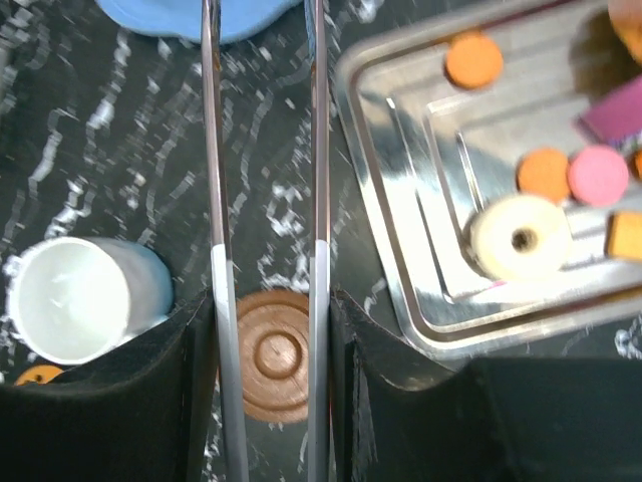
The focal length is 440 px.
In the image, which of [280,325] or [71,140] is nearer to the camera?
[280,325]

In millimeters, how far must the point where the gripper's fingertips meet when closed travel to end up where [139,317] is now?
196

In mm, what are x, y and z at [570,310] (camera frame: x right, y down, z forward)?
(192, 54, 344)

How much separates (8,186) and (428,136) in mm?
378

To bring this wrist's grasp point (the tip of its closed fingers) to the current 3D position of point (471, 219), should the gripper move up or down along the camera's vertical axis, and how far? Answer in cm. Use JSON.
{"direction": "up", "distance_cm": 3.6}

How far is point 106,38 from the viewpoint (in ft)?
1.24

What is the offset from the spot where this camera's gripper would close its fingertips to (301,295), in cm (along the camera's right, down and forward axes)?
(0.0, 2.5, 20.5)

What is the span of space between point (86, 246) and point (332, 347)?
9.60 inches

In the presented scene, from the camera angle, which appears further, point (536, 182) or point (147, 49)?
point (147, 49)

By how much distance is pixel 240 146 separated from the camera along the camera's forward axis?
0.37 meters

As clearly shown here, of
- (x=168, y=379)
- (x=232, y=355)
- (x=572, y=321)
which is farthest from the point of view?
(x=572, y=321)

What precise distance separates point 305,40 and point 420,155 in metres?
0.14

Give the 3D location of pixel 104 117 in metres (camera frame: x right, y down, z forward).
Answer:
(-0.193, -0.110, 0.377)

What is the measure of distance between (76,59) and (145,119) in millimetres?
88

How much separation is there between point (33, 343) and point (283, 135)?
24.4 centimetres

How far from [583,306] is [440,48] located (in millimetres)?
231

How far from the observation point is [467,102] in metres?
0.35

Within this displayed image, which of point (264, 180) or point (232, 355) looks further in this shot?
point (264, 180)

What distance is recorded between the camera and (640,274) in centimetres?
34.5

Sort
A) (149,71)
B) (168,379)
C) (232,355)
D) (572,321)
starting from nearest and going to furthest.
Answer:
(168,379)
(232,355)
(572,321)
(149,71)

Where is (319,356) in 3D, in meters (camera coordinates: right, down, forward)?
(-0.001, 0.033, 0.123)

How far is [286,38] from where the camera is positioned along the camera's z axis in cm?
36.6

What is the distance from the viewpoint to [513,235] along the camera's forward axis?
32.9cm

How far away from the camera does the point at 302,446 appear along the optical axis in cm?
36.3

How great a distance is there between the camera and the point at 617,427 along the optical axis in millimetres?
32

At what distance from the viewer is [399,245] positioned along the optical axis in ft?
1.17

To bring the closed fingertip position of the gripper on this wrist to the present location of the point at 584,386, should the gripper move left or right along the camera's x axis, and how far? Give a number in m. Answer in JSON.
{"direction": "right", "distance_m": 0.037}
